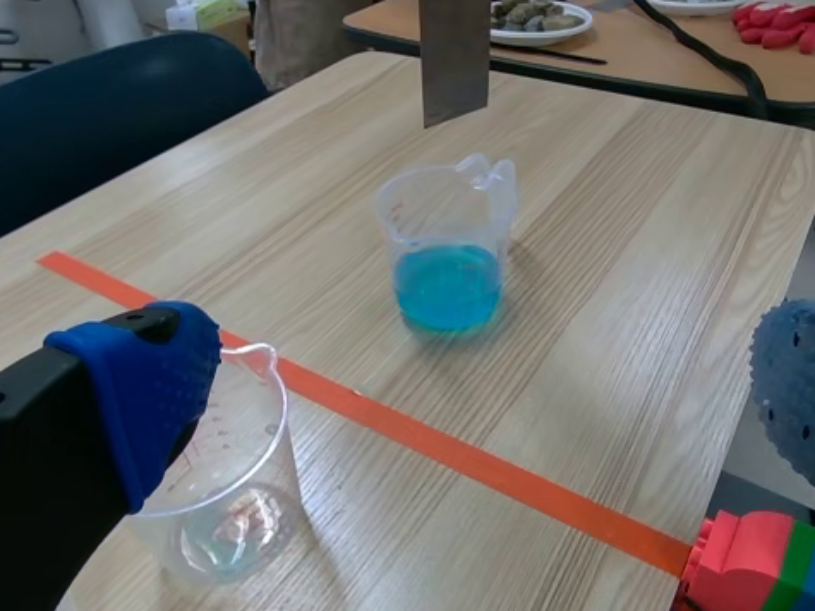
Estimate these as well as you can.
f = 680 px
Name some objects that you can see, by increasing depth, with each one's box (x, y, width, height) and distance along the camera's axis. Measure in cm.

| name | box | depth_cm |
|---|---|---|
| orange tape strip | [38, 251, 653, 326] | 33.8 |
| measuring cup with blue liquid | [376, 154, 142, 177] | 50.0 |
| white plate | [491, 2, 103, 44] | 86.0 |
| gray stone | [542, 14, 41, 17] | 89.0 |
| gray stone | [506, 2, 33, 24] | 90.2 |

